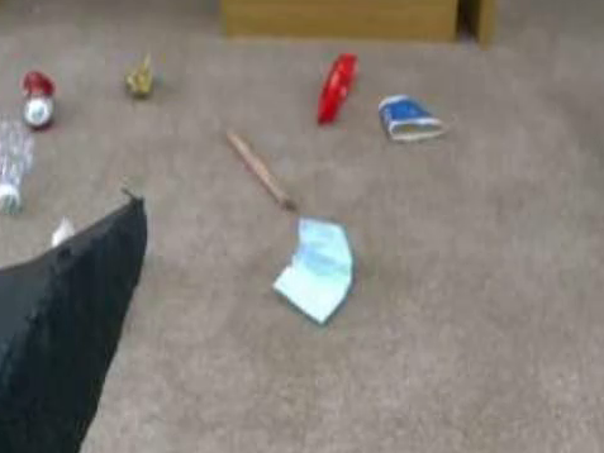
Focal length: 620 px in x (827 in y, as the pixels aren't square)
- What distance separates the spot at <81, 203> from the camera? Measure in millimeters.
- The depth is 987 mm.
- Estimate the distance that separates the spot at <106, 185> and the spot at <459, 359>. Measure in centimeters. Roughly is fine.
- About 61 cm apart.
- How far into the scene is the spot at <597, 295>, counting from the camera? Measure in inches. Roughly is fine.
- I'd say 32 in.
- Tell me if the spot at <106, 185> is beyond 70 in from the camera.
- nope
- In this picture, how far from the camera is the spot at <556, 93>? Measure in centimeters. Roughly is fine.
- About 132 cm from the camera.
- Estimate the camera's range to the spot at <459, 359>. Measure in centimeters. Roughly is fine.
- Depth: 74 cm.
